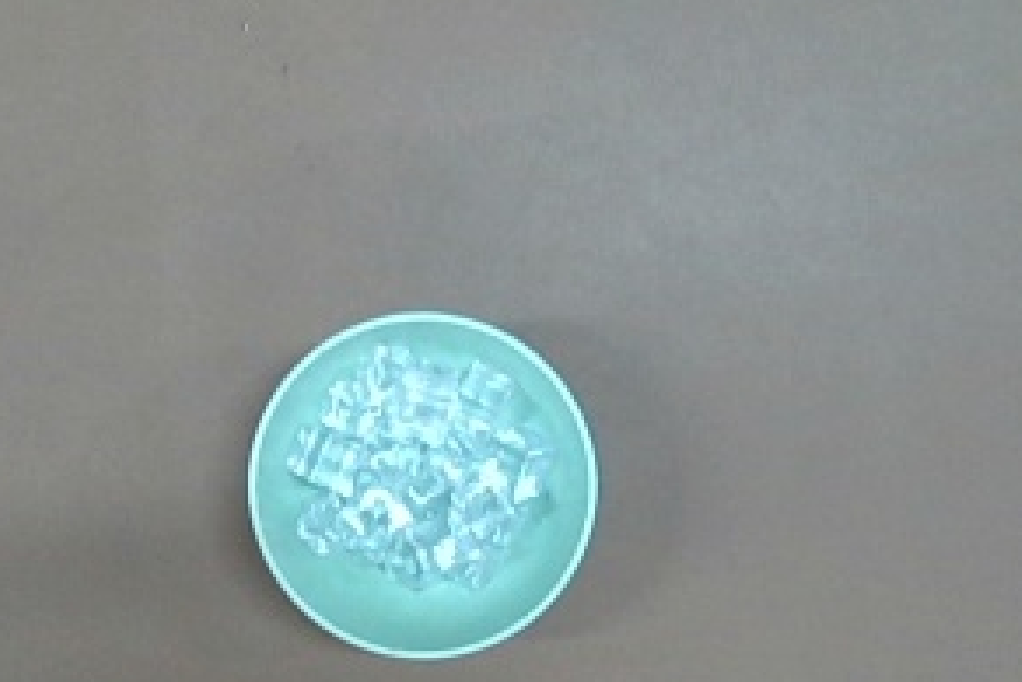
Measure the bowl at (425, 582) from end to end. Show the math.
Physical size ≈ 13.8 cm
Edge pixels: (246, 486), (596, 486)
Size in the image = 596 - 246 = 350 px
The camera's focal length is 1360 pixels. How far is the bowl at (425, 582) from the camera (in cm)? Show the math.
Depth = focal length × physical size / size in the image = 1360 × 13.8 / 350 = 53.6 cm
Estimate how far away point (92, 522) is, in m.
0.586
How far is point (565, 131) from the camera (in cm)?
55.4
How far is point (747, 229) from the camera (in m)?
0.556
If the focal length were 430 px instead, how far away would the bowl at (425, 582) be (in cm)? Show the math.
Depth = focal length × physical size / size in the image = 430 × 13.8 / 350 = 17.0 cm
